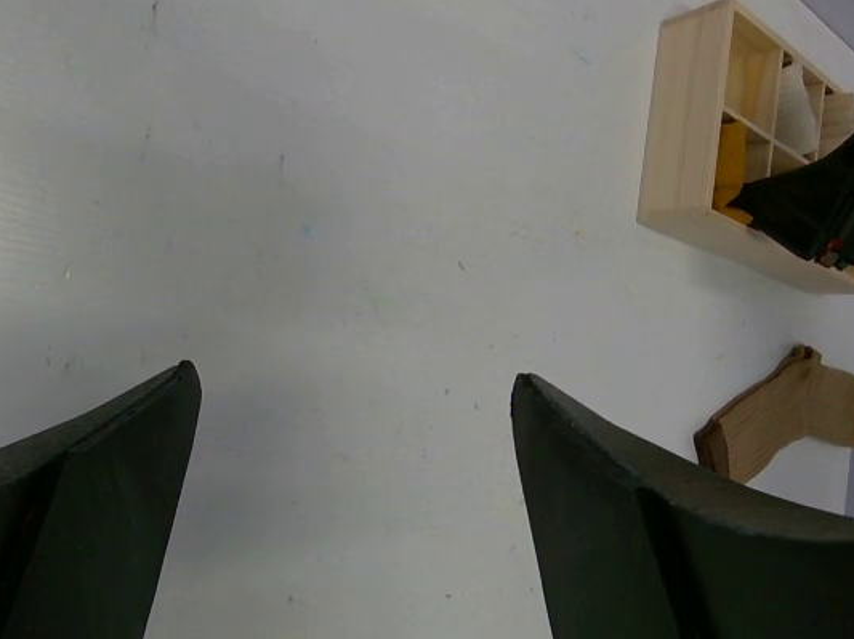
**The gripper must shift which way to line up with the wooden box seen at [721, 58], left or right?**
The wooden box seen at [721, 58]? right.

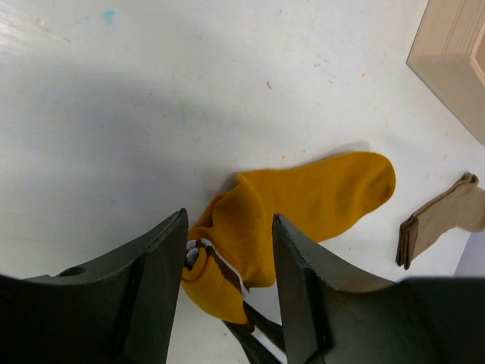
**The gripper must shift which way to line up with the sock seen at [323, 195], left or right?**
The sock seen at [323, 195]? right.

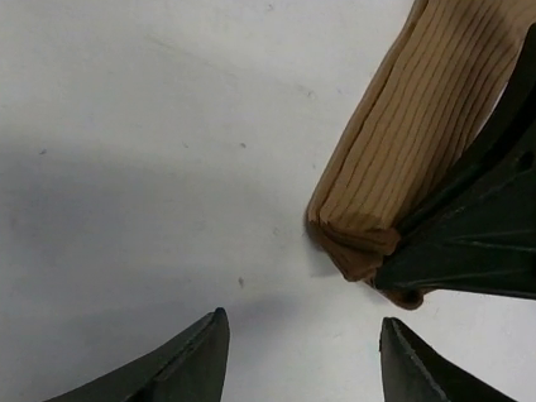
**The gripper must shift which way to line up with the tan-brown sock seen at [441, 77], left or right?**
The tan-brown sock seen at [441, 77]? right.

